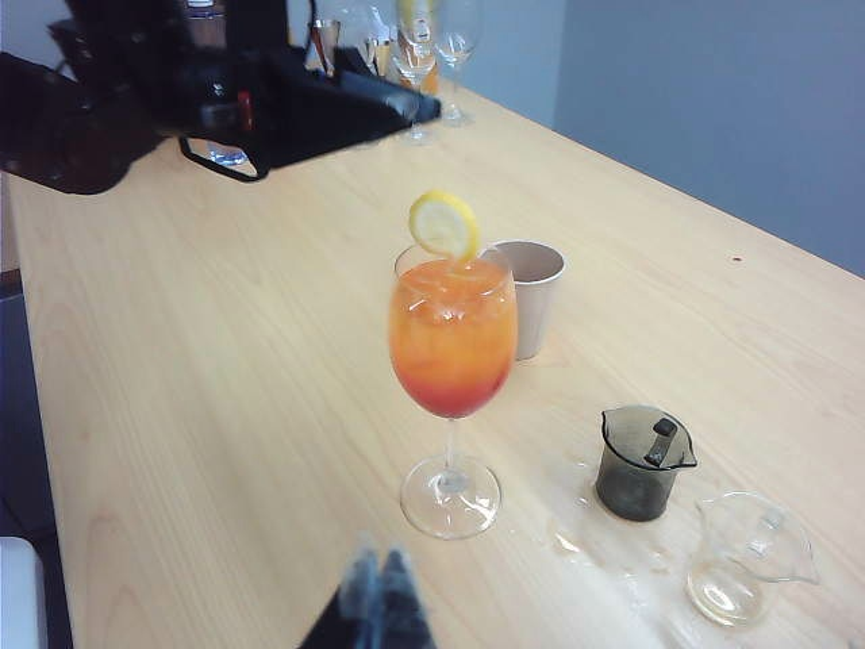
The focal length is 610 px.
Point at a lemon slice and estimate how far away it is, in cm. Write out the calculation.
Position in the image: (442, 223)
Opposite edges: (437, 253), (452, 195)
Size in pixels = sqrt((452 - 437)^2 + (253 - 195)^2) = 60 px
Physical size ≈ 3.6 cm
Depth = focal length * physical size / size in pixels = 610 * 3.6 / 60 = 36.6 cm
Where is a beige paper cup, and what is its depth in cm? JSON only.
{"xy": [535, 262], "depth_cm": 57.1}
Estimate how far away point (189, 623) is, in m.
0.383
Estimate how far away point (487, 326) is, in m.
0.333
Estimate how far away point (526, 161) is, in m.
0.947
